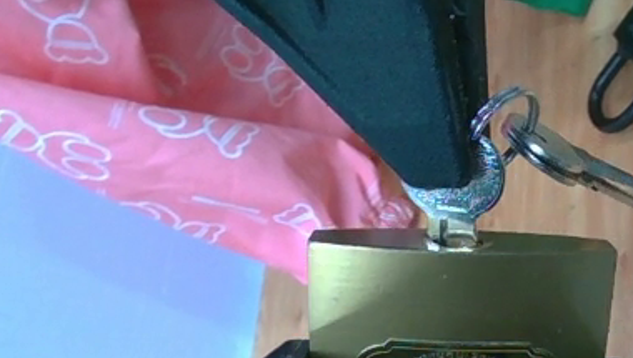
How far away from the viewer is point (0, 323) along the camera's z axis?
2.111 ft

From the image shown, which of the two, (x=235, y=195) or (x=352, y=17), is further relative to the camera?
(x=235, y=195)

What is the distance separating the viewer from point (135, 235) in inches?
28.24

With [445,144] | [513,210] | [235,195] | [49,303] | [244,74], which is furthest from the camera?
[49,303]

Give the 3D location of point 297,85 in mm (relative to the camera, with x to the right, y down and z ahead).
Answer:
(-11, -69, 571)

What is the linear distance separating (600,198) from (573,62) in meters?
0.097

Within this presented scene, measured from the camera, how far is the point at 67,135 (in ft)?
1.491

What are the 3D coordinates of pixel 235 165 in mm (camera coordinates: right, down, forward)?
(-47, -7, 464)

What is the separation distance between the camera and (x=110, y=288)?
692 millimetres

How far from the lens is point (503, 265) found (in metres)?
0.121

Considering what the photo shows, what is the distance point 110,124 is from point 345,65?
34.7 centimetres

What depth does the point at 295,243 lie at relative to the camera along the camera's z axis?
49.9 cm

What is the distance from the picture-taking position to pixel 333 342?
0.131m

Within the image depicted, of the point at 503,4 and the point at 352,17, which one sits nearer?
the point at 352,17

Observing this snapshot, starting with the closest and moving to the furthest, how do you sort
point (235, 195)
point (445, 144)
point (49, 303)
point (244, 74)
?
point (445, 144) → point (235, 195) → point (244, 74) → point (49, 303)

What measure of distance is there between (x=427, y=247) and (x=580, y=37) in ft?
1.125

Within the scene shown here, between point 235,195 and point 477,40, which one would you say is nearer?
point 477,40

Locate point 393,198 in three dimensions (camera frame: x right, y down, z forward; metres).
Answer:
(0.055, 0.014, 0.508)

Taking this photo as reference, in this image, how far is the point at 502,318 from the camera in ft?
0.402

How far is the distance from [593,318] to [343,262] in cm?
4.6

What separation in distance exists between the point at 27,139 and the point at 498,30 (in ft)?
0.999

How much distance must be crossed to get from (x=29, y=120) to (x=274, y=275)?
314mm

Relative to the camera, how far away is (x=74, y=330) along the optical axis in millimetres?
667
